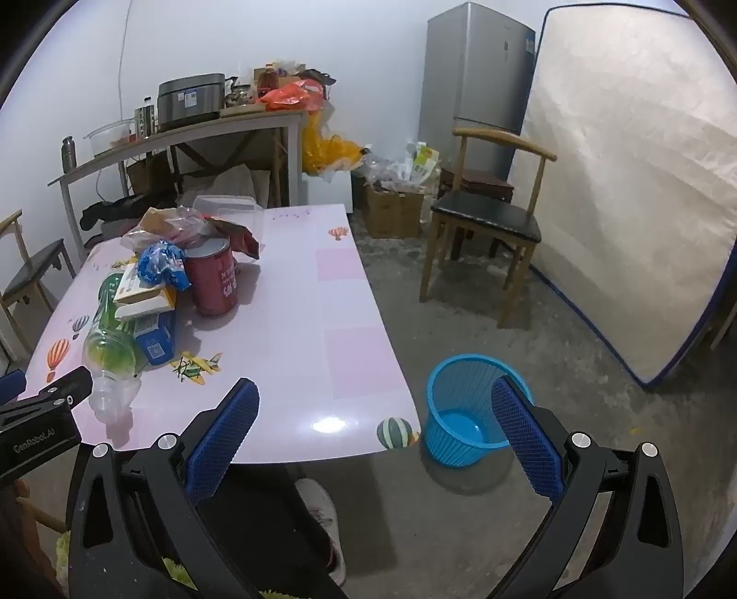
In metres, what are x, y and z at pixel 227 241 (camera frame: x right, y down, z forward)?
(-0.174, -0.071, 0.295)

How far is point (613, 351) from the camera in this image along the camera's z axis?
0.948 m

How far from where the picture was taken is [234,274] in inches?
12.51

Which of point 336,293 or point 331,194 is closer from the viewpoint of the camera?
point 336,293

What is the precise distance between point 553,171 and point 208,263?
160.2 centimetres

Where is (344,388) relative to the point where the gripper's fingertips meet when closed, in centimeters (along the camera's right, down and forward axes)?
(-3.1, 4.4, 12.7)

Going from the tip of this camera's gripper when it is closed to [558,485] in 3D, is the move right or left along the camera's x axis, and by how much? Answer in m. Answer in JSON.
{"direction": "right", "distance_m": 0.047}

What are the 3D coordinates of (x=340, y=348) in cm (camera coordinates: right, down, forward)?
(-3.8, 4.9, 29.7)

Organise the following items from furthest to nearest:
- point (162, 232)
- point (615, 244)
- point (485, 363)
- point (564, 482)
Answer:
point (615, 244) → point (485, 363) → point (162, 232) → point (564, 482)

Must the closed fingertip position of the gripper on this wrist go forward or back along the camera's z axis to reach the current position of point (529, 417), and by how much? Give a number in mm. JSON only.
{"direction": "back", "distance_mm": 52}

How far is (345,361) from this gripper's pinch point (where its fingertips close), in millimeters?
158

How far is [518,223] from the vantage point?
0.881 m

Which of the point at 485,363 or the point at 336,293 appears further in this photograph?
the point at 485,363

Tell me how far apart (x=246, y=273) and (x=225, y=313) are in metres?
0.095

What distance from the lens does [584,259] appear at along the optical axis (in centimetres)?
108.9

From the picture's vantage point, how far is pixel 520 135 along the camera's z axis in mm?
1382

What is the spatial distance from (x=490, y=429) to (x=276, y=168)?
1.599 meters

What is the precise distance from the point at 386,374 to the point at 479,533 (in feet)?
1.833

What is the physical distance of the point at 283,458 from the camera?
7.59 inches

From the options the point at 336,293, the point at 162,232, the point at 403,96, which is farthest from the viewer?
the point at 403,96

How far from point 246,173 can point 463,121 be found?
1.289 m

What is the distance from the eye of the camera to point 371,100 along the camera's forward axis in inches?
68.47

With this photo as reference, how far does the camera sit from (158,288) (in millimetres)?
233

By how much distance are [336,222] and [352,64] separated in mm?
1856

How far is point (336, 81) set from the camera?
5.243 feet

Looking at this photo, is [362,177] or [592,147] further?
[362,177]

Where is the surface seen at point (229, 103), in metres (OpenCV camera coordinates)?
(-0.543, -0.732, 0.750)
